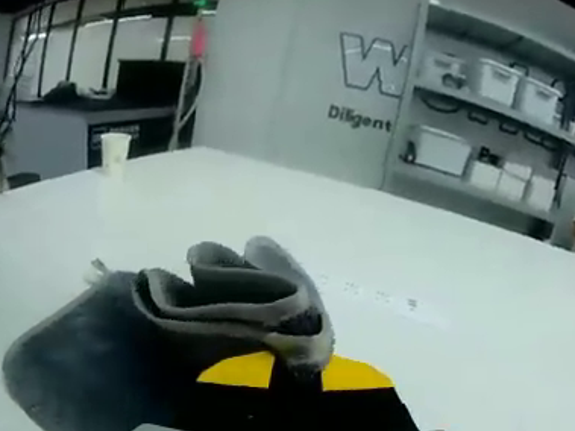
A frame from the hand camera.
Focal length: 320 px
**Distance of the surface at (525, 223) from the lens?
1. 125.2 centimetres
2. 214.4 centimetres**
2. 214.4 centimetres

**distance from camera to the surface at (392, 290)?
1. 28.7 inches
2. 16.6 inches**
2. 16.6 inches

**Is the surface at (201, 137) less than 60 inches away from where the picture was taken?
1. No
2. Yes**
1. No

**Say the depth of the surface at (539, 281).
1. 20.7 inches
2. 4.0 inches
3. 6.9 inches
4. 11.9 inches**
1. 20.7 inches

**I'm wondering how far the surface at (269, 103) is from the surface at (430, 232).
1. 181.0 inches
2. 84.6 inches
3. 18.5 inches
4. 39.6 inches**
2. 84.6 inches

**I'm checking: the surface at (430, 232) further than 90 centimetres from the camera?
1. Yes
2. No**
2. No

